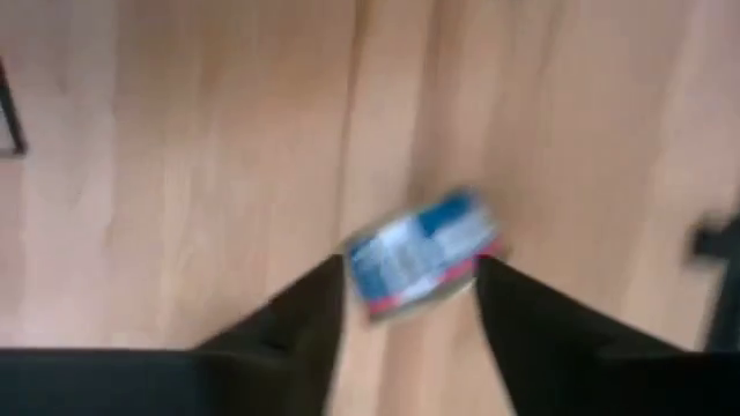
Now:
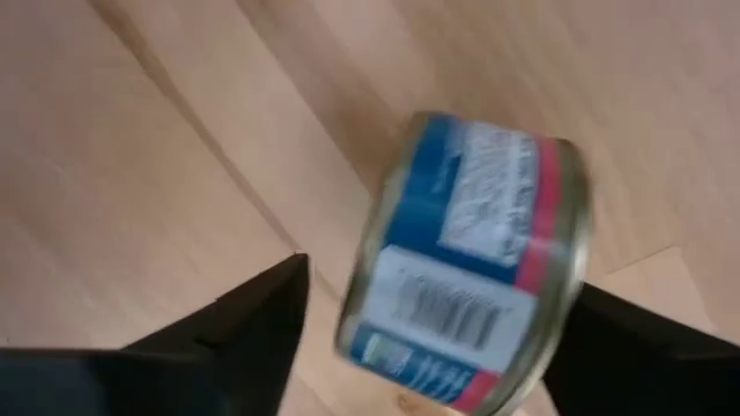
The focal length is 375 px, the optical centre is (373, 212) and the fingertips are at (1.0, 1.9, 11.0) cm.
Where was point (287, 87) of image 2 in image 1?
[406, 137]
